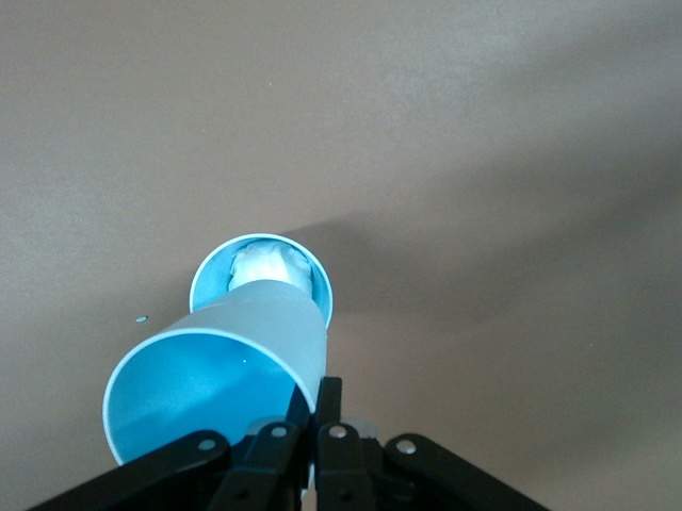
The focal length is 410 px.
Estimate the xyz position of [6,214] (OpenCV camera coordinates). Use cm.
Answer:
(-23.0, -3.1, 27.9)

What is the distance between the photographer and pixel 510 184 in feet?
1.00

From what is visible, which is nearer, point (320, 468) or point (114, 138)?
point (320, 468)

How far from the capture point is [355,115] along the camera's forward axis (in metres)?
0.29

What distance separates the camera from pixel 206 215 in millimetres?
290

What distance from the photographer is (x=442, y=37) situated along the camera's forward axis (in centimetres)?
28.3

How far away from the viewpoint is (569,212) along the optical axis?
0.31 m

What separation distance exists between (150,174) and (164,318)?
10.3cm

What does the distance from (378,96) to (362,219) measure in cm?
8.6

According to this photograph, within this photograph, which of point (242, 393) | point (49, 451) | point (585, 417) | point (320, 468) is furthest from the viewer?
point (585, 417)

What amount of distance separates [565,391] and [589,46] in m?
0.27

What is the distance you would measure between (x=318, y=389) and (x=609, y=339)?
291mm

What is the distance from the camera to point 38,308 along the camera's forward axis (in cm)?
29.1

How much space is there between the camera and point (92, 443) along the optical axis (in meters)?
0.31

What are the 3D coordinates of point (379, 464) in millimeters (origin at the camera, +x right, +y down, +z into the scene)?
(10, 55, 110)

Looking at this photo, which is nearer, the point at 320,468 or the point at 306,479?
the point at 320,468

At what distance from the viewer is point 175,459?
0.339 ft
